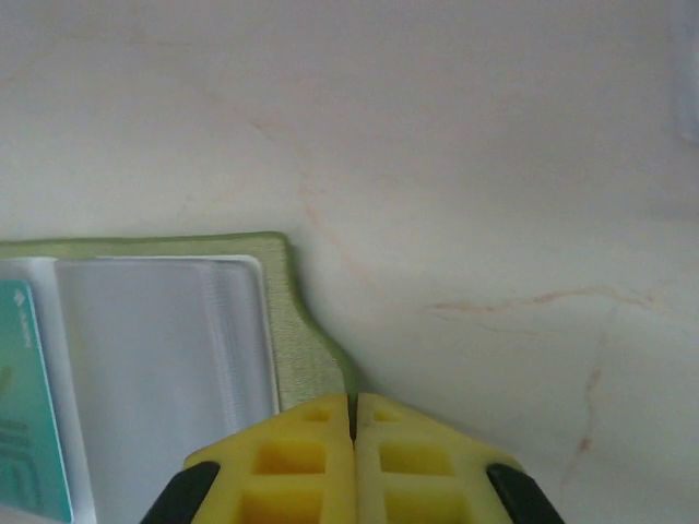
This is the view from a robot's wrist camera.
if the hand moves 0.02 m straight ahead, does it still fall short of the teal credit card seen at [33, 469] yes
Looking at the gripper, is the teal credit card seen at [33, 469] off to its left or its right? In this image, the teal credit card seen at [33, 469] sits on the gripper's left.
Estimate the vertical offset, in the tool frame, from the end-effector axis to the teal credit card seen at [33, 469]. The up/down offset of the teal credit card seen at [33, 469] from the tool axis, in the gripper's frame, is 0.064 m down.
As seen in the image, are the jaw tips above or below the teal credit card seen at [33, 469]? In the image, the jaw tips are above the teal credit card seen at [33, 469].
